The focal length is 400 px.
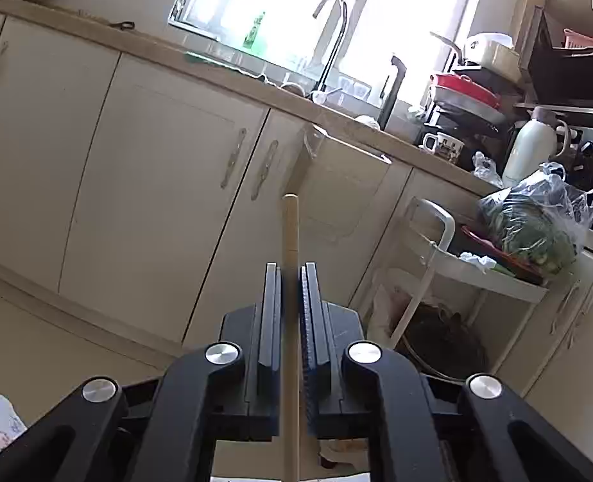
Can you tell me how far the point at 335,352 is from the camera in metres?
0.09

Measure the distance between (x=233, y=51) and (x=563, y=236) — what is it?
1198 millimetres

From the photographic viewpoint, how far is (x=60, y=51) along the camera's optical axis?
0.73m

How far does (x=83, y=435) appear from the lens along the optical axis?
57mm

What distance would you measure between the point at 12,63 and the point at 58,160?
0.923 ft

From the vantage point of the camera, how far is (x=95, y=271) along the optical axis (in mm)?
931

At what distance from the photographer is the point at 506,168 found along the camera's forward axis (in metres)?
1.04

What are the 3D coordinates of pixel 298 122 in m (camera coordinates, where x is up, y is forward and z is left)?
(0.262, 0.850, -0.004)

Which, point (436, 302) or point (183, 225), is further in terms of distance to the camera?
point (436, 302)

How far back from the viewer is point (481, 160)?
3.467 feet

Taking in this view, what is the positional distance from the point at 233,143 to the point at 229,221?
0.18 meters

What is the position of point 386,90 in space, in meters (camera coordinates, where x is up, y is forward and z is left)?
(0.525, 1.310, -0.326)

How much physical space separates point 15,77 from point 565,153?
149.4 centimetres

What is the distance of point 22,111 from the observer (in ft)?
2.51

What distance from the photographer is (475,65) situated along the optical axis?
1158 millimetres

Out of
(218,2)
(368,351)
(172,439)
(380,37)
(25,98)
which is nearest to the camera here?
(172,439)

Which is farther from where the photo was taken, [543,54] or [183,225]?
[543,54]

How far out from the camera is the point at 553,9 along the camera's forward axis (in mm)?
1203

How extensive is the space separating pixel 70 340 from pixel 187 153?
59.9 cm

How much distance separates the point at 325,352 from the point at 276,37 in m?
1.45

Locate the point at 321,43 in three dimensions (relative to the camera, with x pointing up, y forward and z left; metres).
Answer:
(0.722, 1.332, -0.096)

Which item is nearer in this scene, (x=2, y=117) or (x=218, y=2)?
(x=2, y=117)

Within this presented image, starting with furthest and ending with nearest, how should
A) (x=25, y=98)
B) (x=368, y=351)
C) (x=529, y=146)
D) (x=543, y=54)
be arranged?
(x=543, y=54), (x=529, y=146), (x=25, y=98), (x=368, y=351)
